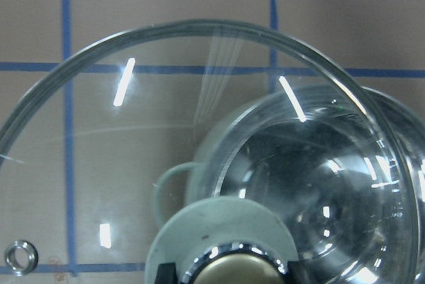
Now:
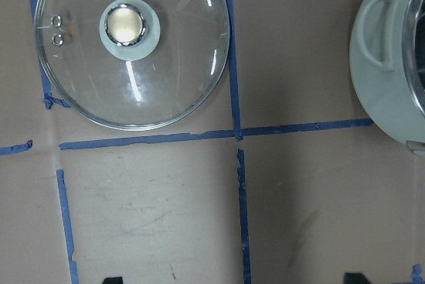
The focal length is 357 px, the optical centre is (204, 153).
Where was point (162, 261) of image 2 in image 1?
out of view
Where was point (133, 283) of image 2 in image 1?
out of view
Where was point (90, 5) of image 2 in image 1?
out of view
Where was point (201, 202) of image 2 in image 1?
out of view
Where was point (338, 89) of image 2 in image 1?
hidden
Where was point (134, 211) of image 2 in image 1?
out of view
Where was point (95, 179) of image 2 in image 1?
out of view
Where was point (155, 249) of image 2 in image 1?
out of view
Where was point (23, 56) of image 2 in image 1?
out of view
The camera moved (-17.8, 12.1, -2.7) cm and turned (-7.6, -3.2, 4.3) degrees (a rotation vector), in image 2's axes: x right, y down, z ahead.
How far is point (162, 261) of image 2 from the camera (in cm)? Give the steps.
In image 1: out of view, so can't triangulate
Depth by eye ≈ 49.2 cm
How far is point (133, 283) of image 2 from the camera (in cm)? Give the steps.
In image 1: out of view, so can't triangulate
Depth by eye ≈ 49.6 cm
